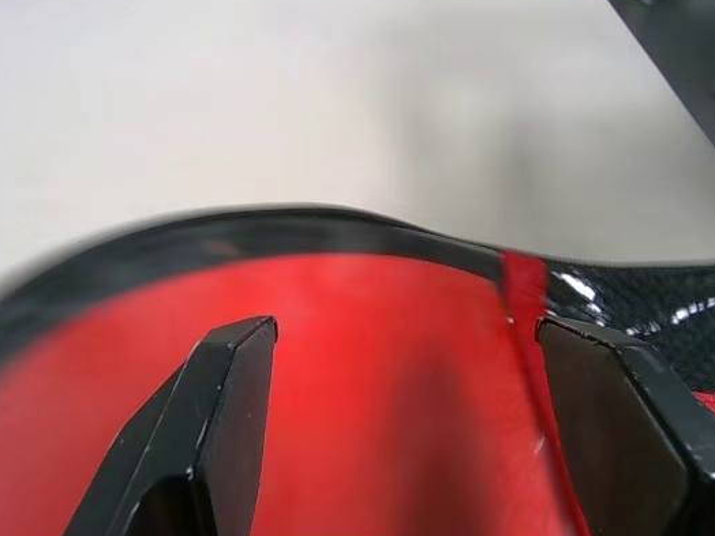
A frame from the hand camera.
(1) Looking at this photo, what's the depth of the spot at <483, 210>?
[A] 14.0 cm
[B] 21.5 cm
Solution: B
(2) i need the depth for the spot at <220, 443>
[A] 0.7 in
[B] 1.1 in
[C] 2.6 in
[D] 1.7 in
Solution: C
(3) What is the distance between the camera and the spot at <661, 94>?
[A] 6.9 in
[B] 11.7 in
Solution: B
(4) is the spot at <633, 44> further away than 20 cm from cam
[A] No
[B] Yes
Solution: B
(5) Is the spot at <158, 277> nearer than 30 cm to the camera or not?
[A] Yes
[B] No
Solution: A
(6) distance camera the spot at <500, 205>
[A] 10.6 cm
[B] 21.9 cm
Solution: B
